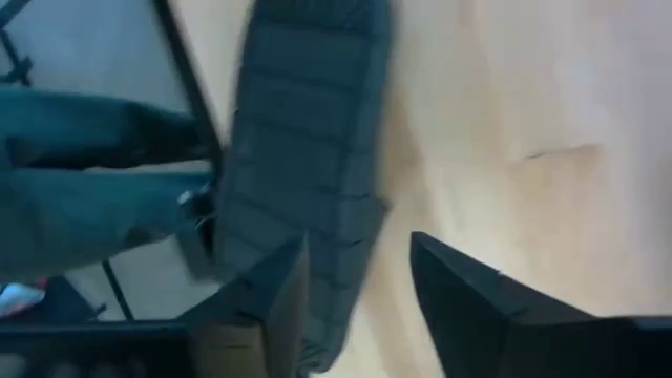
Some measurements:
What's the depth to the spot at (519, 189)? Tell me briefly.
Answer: Measured from the camera, the spot at (519, 189) is 7.6 in away.
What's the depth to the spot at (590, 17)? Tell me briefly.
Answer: Measured from the camera, the spot at (590, 17) is 6.4 in away.
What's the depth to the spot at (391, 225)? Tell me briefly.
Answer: Measured from the camera, the spot at (391, 225) is 9.0 in away.
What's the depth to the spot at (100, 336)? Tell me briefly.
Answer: Measured from the camera, the spot at (100, 336) is 1.3 in away.
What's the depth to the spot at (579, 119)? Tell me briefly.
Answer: Measured from the camera, the spot at (579, 119) is 6.9 in away.
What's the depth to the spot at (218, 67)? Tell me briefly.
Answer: Measured from the camera, the spot at (218, 67) is 9.6 in away.
